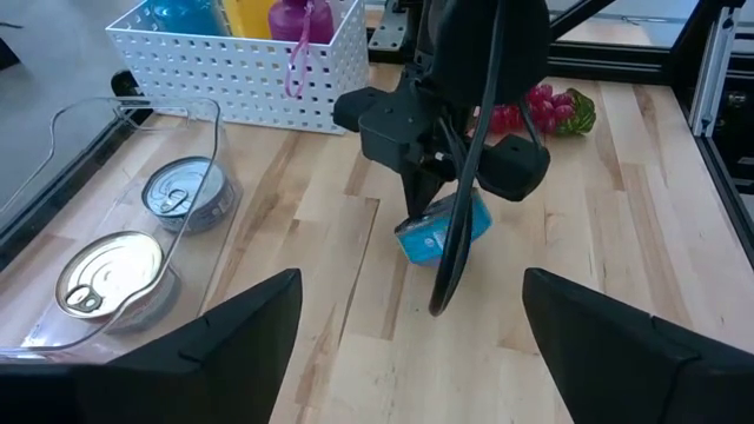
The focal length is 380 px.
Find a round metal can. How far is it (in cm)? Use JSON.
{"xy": [171, 187], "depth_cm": 40.2}
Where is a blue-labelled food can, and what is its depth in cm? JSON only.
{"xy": [420, 231], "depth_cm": 34.0}
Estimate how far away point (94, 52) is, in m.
2.446
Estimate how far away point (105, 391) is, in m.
0.040
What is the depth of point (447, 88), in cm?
22.7
